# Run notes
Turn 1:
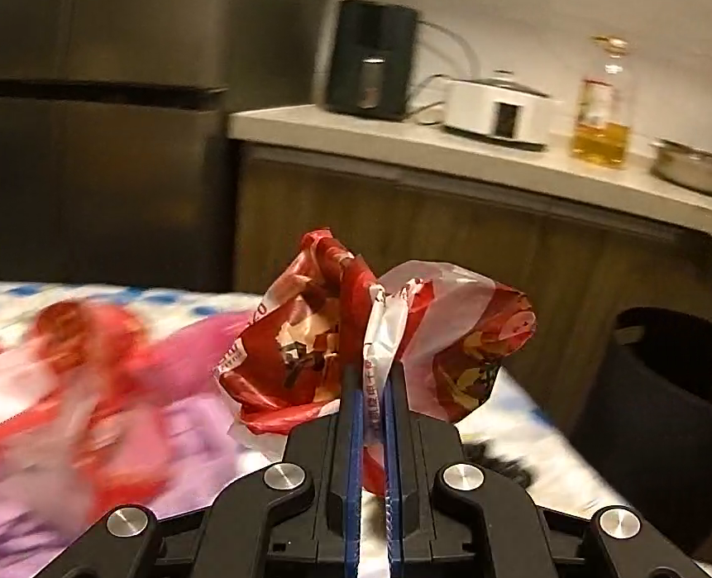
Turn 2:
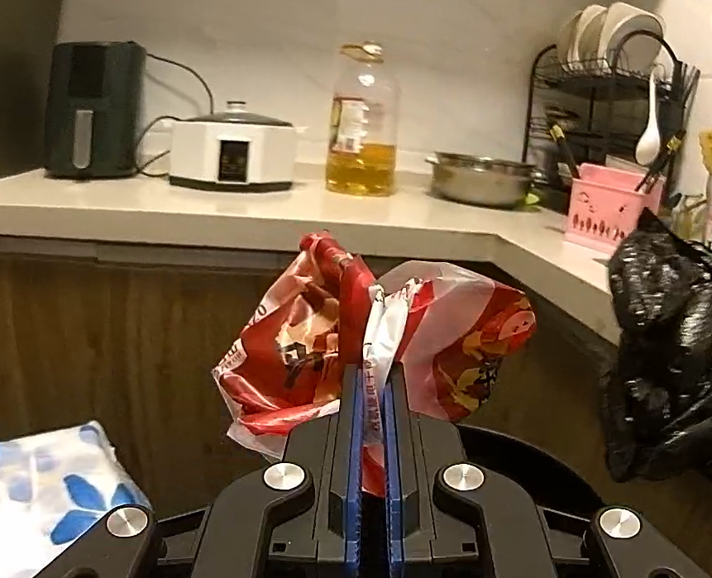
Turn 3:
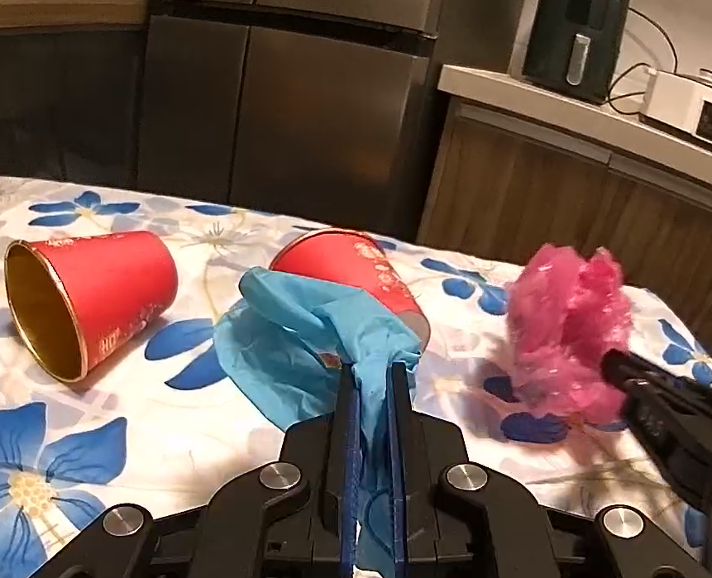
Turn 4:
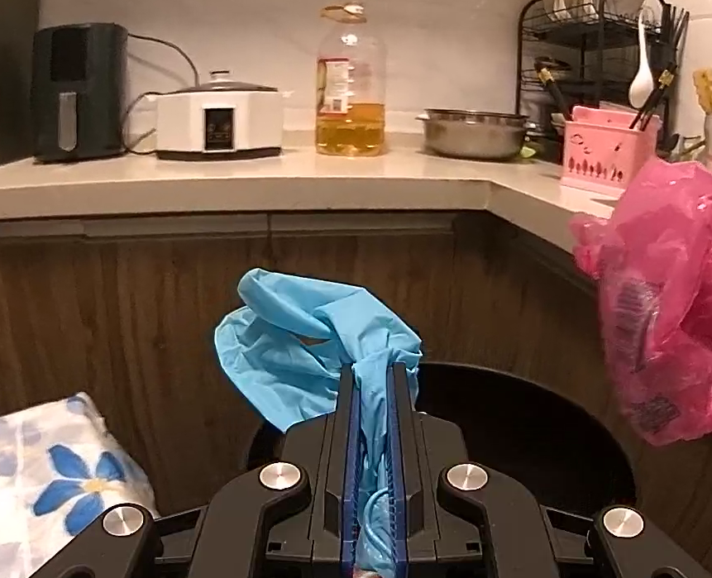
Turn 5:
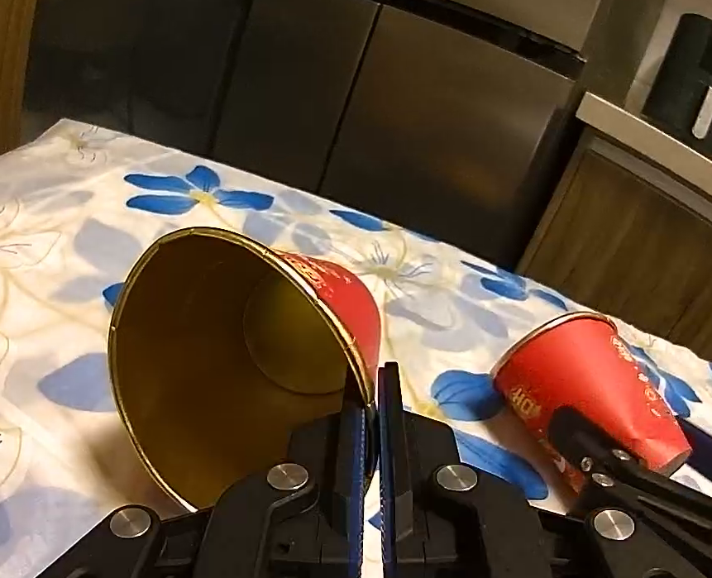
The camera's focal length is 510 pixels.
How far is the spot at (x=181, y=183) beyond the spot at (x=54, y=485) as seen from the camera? around 8.0 inches
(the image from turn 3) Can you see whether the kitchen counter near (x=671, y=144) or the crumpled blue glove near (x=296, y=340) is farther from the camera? the kitchen counter
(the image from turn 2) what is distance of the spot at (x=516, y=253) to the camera around 27.8 inches
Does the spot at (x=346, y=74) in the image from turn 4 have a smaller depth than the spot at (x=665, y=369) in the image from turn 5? no
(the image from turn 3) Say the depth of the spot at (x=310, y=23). around 32.2 inches
